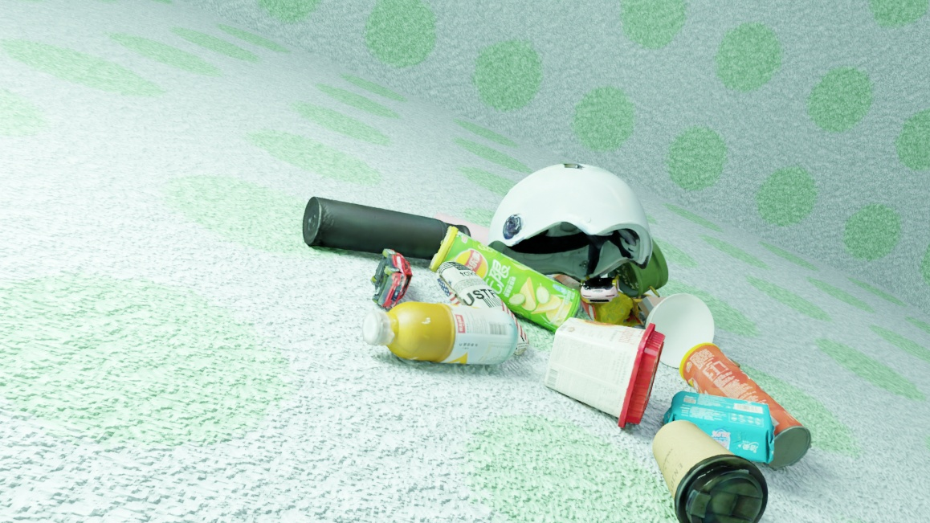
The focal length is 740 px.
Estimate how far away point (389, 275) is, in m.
0.93
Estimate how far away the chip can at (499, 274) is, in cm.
106.3
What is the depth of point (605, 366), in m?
0.85
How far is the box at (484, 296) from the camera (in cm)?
96.9
